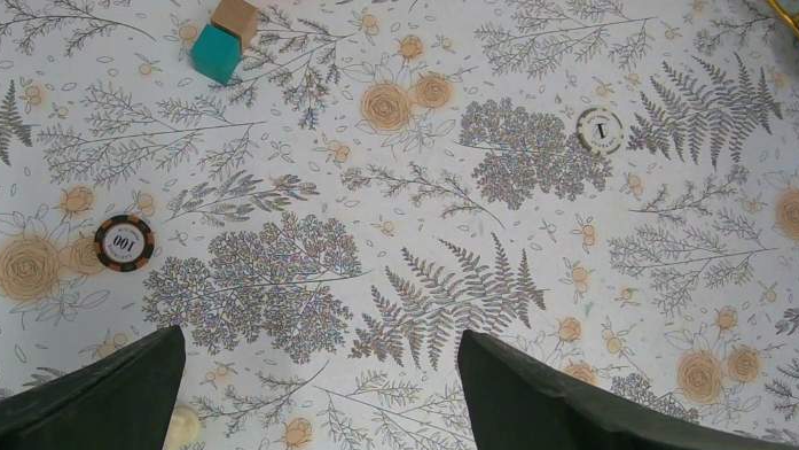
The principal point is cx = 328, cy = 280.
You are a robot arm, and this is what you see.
Tell me the x, y, z offset in cm from the gripper's fingertips to the round token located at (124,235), along camera axes x right, y down, z forward.
-13.7, -5.0, 18.7

